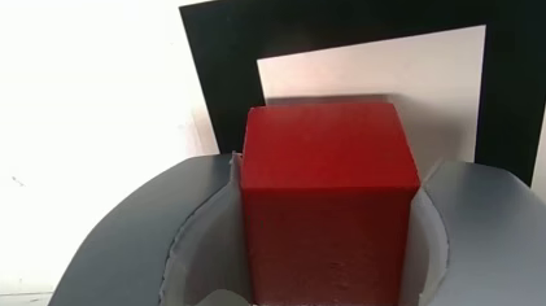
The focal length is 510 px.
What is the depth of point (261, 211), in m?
0.111
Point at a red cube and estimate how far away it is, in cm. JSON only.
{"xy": [330, 174], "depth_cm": 11.0}
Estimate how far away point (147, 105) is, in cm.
15.9
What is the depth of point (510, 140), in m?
0.153
